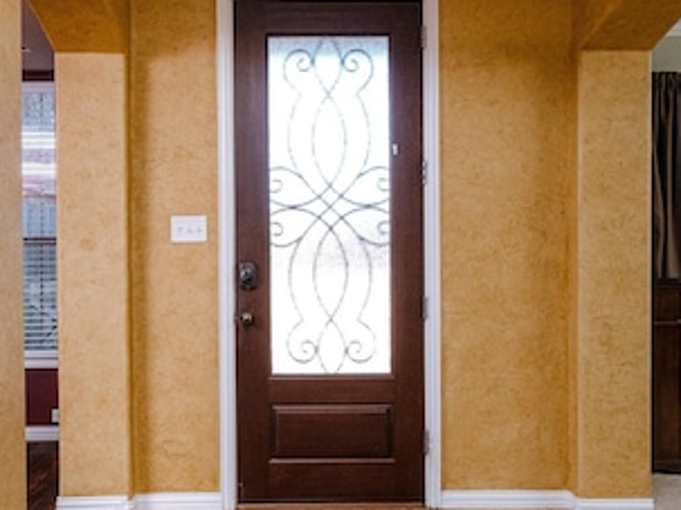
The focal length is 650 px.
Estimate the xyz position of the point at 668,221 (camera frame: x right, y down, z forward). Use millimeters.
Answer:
(2048, -205, 4157)

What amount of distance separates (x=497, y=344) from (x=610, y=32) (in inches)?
59.1

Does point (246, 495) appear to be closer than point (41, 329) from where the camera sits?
Yes

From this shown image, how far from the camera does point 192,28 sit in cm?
314

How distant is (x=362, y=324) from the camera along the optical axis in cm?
321

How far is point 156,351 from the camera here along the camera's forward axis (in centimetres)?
311

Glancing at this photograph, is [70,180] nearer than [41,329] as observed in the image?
Yes

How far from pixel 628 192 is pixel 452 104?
2.99 feet

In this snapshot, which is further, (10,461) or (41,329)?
(41,329)

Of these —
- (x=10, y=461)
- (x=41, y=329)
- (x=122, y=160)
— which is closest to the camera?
(x=10, y=461)

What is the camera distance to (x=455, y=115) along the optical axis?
3.18 meters

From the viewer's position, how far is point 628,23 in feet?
9.42

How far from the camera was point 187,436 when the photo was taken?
311cm

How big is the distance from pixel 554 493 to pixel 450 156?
172 centimetres

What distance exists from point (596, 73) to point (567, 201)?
60cm

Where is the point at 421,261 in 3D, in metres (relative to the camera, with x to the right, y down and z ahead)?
(0.39, 0.04, 3.19)

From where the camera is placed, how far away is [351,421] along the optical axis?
319cm

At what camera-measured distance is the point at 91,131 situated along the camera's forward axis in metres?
2.96

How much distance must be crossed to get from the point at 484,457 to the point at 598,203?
4.37 feet

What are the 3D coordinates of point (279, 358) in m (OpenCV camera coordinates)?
(-0.31, 0.52, 3.19)

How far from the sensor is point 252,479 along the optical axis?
3.16 meters

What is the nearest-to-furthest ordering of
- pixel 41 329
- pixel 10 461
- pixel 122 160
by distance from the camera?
pixel 10 461, pixel 122 160, pixel 41 329

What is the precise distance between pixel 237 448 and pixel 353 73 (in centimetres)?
193
